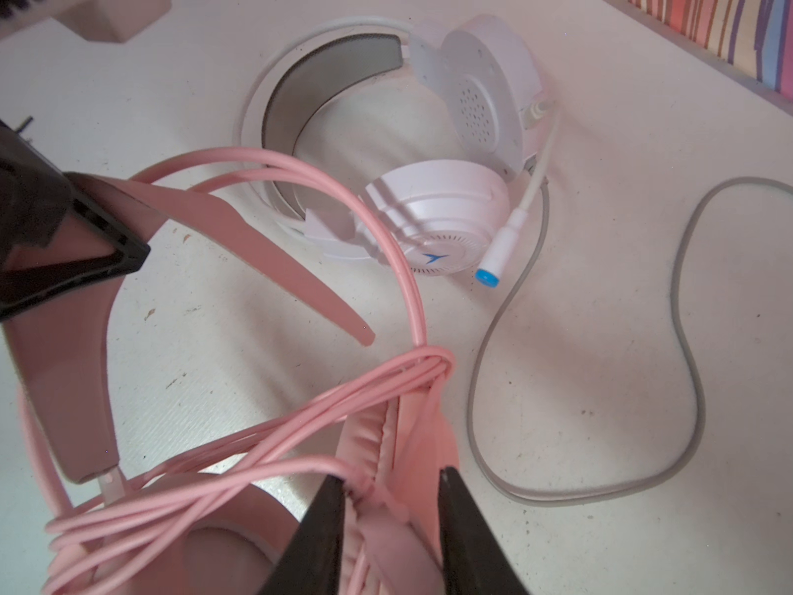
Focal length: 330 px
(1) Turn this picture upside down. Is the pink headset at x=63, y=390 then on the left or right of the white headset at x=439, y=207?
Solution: Right
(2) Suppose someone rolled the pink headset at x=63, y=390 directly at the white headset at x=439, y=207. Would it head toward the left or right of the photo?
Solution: Right
